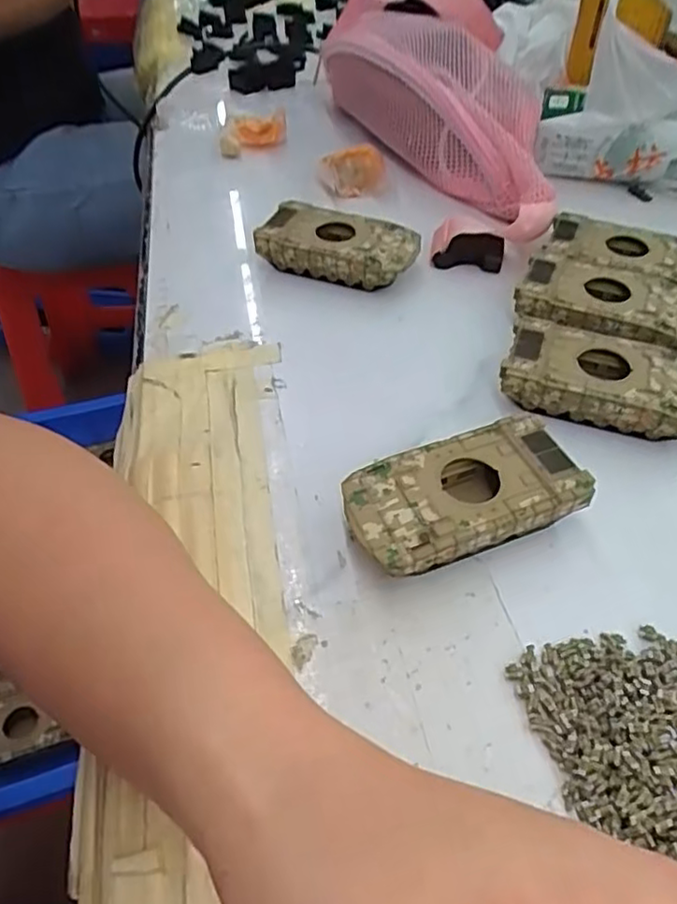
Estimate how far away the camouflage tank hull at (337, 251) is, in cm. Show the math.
Opposite edges: (256, 228), (413, 263)
True size: about 10.1 cm
Size in pixels = sqrt((413 - 256)^2 + (263 - 228)^2) = 161 px
Focal length: about 660 px
Distance = focal length * true size / size in pixels = 660 * 10.1 / 161 = 41.4 cm
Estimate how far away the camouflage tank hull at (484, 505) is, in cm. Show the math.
Opposite edges: (351, 536), (566, 456)
True size: about 9.8 cm
Size in pixels = sqrt((566 - 351)^2 + (536 - 456)^2) = 229 px
Distance = focal length * true size / size in pixels = 660 * 9.8 / 229 = 28.2 cm
